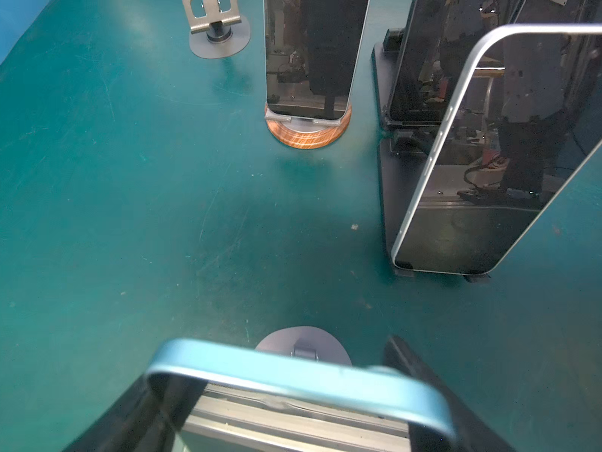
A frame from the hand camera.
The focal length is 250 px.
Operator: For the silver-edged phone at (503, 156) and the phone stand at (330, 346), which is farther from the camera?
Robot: Farther: the phone stand
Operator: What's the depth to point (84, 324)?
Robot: About 20.6 cm.
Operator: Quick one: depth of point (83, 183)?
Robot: Somewhere near 24.6 cm.
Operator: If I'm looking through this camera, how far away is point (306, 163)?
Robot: About 25.2 cm from the camera.
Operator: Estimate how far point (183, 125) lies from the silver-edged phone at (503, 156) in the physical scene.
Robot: Close to 27.8 cm.
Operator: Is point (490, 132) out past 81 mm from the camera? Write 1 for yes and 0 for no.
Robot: 1
